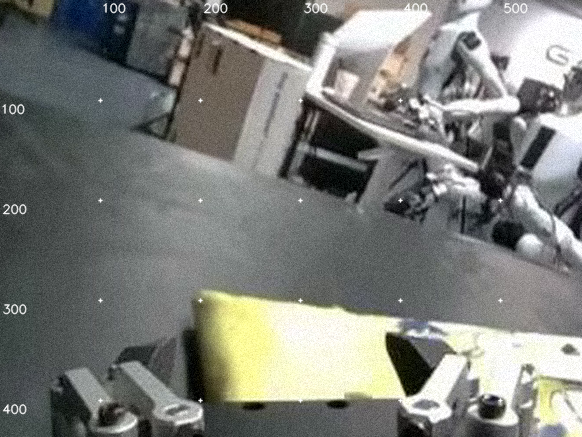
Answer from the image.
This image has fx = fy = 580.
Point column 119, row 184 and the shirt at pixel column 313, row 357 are 25.0 cm apart.
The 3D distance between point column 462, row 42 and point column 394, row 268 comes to 260.9 cm.
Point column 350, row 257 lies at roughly 48.9 cm from the camera.
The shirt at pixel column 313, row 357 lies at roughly 25.0 cm from the camera.
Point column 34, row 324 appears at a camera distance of 24.5 cm.
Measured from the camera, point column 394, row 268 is 50.8 cm away.
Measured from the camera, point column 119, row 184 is 43.7 cm away.
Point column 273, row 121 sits 125.1 cm from the camera.
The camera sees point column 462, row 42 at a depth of 284.0 cm.
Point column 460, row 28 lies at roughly 288.2 cm from the camera.
